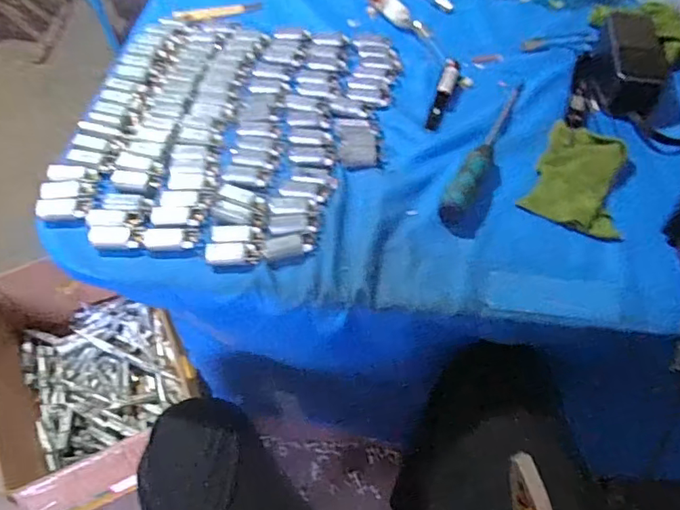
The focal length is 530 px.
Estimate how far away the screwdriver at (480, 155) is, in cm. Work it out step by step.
Edge pixels: (522, 88), (438, 215)
Real span across the line of sight ≈ 15.6 cm
Span in the image = √((522 - 438)² + (215 - 88)²) = 152 px
Depth = focal length × real span / span in the image = 530 × 15.6 / 152 = 54.4 cm
